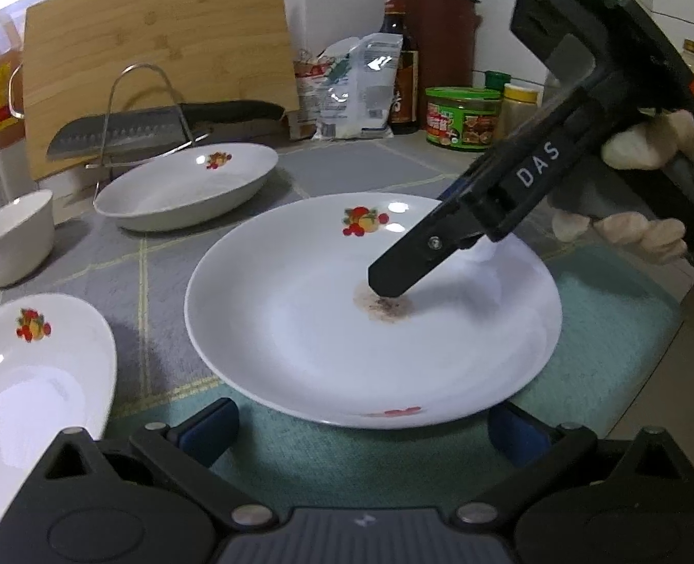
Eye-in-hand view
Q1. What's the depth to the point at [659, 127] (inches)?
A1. About 4.9 in.

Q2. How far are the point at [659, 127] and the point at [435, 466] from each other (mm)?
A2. About 184 mm.

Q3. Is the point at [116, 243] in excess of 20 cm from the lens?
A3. Yes.

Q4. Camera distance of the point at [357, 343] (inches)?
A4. About 7.1 in.

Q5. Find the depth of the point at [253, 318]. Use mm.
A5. About 190 mm.

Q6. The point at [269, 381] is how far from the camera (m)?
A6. About 0.150 m.

